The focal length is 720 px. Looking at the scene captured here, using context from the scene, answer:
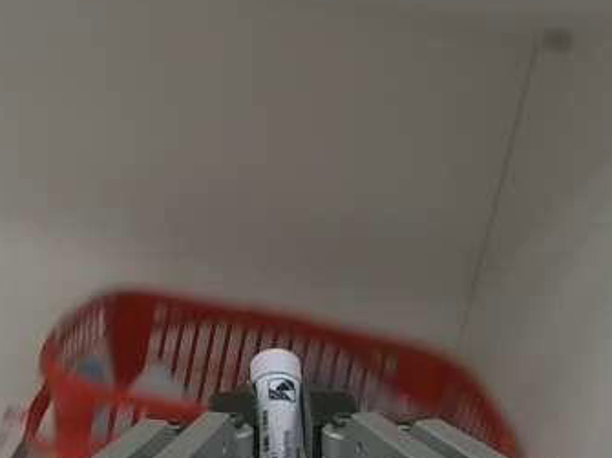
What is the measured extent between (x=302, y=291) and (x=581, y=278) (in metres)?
0.207

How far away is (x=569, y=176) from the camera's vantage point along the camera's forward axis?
1.274ft

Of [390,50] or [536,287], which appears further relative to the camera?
[390,50]

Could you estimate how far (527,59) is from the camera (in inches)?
19.07

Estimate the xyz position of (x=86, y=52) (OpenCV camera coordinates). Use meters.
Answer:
(-0.148, -0.120, 0.473)

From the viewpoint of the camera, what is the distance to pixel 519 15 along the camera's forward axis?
14.89 inches

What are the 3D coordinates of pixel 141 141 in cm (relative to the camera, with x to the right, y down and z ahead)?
(-11.3, -6.0, 48.4)

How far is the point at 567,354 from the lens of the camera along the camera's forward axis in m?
0.346

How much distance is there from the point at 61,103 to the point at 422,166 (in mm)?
250

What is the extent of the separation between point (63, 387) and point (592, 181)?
0.273m

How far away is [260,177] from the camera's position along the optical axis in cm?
49.1

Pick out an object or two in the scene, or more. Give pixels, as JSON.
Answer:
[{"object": "red mesh basket", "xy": [218, 349]}, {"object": "white-capped marker", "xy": [274, 387]}]

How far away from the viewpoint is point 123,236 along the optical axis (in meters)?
0.495

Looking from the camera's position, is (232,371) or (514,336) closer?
(514,336)

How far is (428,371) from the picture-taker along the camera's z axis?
48.6cm

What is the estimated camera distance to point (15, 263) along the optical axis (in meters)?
0.496

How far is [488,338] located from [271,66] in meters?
0.224

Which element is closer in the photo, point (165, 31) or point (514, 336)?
point (514, 336)
